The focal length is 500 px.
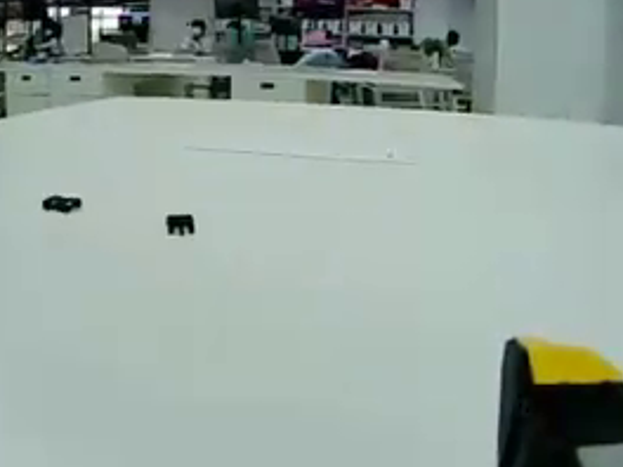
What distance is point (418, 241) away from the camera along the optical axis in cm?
39.9

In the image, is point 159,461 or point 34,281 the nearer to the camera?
point 159,461

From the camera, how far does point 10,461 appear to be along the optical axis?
13.4 cm

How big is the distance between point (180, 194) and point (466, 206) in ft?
0.975

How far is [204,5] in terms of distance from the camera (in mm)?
4844

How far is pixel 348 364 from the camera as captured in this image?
0.226 meters

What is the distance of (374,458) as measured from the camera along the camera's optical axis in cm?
16.5

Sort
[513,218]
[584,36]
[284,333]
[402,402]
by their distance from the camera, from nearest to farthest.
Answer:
[402,402] < [284,333] < [513,218] < [584,36]

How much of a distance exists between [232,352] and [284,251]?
0.144m

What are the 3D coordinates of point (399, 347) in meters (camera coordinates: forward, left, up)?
(0.241, -0.045, -0.058)

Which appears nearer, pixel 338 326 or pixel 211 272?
pixel 338 326

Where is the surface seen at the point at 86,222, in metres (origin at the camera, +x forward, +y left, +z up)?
(0.382, 0.185, 0.004)

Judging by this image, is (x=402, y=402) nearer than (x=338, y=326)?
Yes

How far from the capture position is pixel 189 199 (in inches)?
18.94

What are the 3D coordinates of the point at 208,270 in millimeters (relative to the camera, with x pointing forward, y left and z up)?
(321, 66, -25)

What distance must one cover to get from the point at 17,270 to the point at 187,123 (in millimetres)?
652

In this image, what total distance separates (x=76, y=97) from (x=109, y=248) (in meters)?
2.801

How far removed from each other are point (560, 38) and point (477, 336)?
3114 mm

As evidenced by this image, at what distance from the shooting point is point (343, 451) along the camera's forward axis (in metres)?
0.169

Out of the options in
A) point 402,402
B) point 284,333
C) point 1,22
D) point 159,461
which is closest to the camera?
point 159,461

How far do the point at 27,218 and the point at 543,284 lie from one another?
0.406 meters

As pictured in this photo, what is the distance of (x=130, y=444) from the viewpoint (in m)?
0.158

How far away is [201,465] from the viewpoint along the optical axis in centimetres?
15.4
